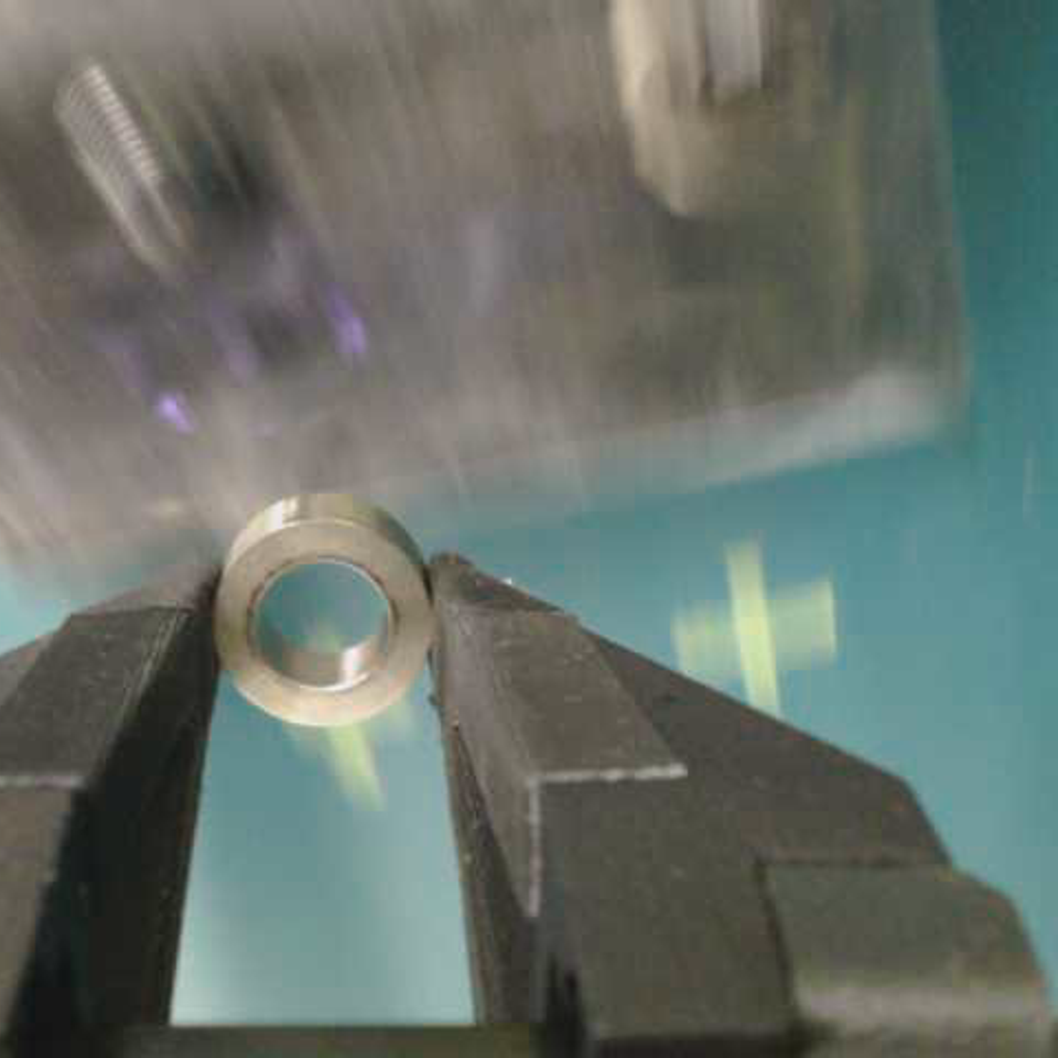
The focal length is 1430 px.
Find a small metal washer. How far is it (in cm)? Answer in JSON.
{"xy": [320, 688], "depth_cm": 16.6}
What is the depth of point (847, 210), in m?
0.209
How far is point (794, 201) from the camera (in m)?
0.209
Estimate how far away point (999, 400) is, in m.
0.239
